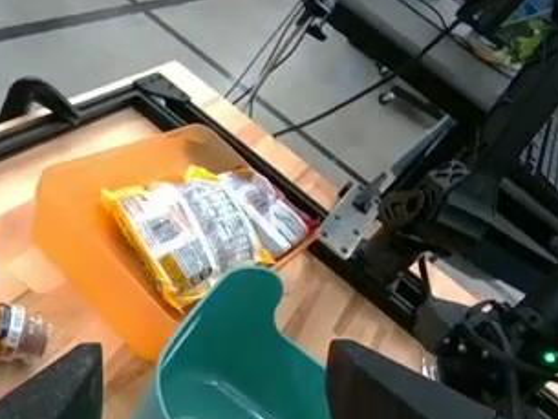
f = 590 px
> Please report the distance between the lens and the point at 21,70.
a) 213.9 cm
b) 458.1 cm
a) 213.9 cm
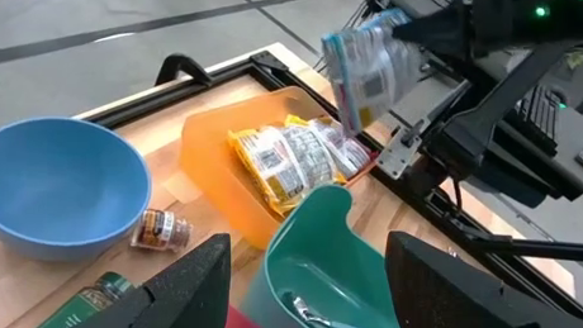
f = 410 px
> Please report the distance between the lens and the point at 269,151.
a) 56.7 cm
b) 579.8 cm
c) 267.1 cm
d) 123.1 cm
a) 56.7 cm
